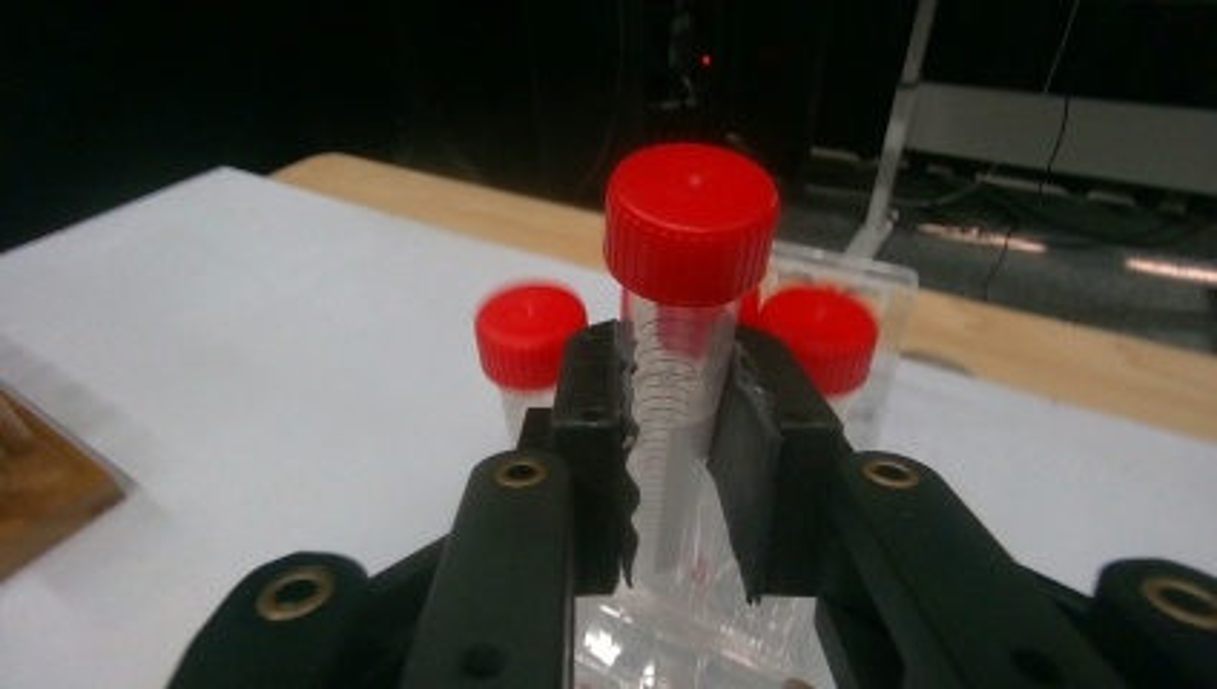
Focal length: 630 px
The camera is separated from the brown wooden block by 232 mm.
